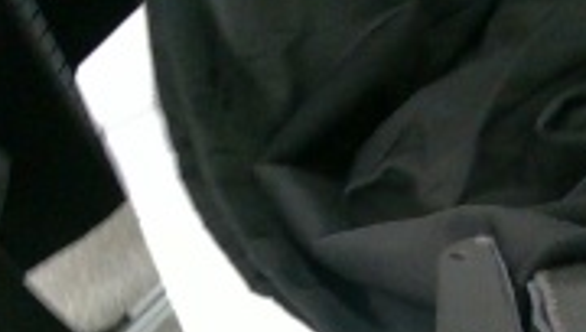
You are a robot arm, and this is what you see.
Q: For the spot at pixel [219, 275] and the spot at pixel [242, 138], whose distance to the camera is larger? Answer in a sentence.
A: That's the spot at pixel [219, 275].
